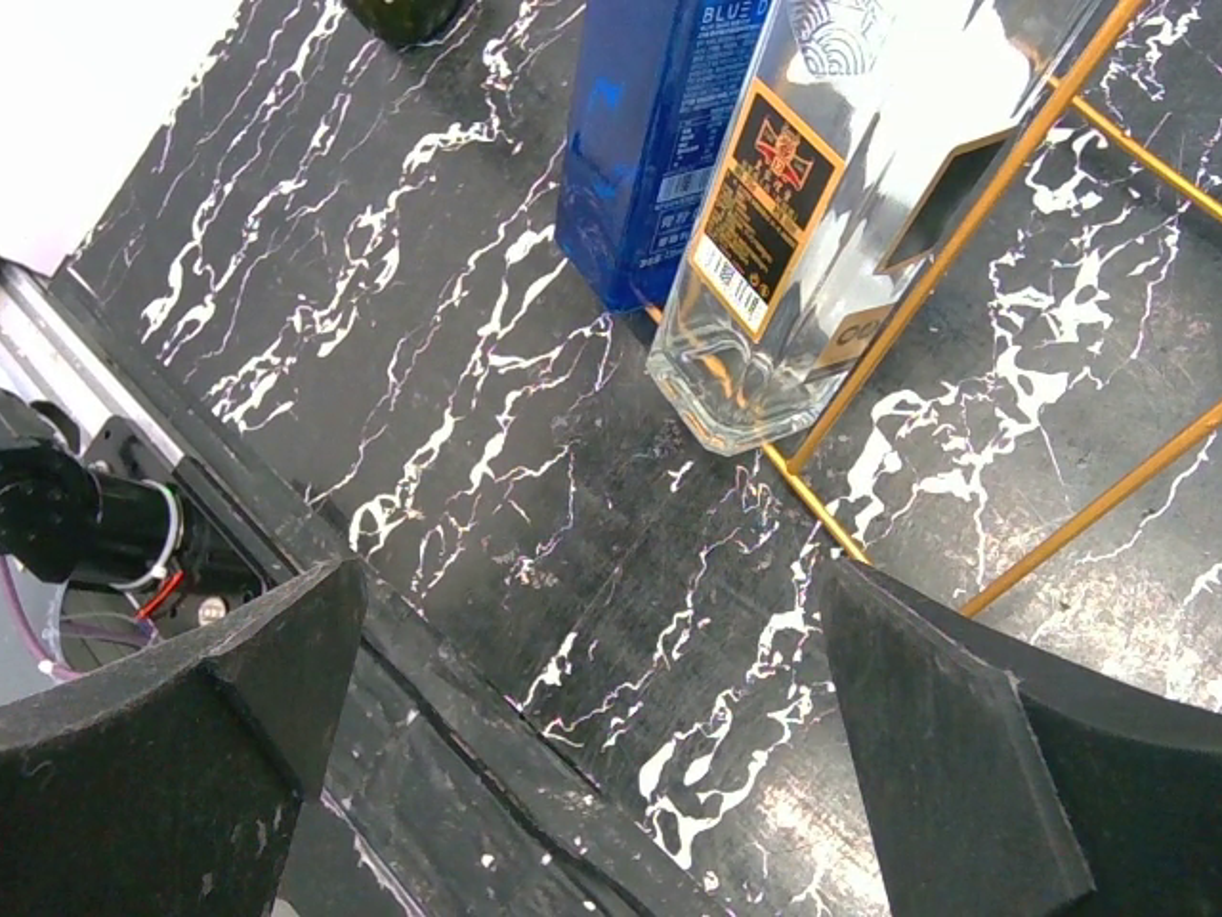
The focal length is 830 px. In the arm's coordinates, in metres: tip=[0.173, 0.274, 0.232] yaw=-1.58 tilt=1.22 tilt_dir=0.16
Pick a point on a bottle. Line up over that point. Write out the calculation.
Bottle: pixel (894, 85)
Where the gripper would land: (797, 656)
Offset right in the image ≈ 0.068 m
Offset up in the image ≈ 0.131 m
Image right, in the arm's axes = (cos(yaw), sin(yaw)) = (cos(-1.58), sin(-1.58)) = (-0.009, -1.000)
Image up, in the arm's axes = (-sin(yaw), cos(yaw)) = (1.000, -0.009)
Move = offset right × image right + offset up × image up = 0.068 × (-0.009, -1.000) + 0.131 × (1.000, -0.009) = (0.130, -0.069) m
Target = tip + move = (0.173, 0.274) + (0.130, -0.069) = (0.303, 0.205) m
Distance to move = √(0.130² + (-0.069)²) = 0.147 m
Lined up before the move (within 0.02 m)? 0.147 ≥ 0.02, so no
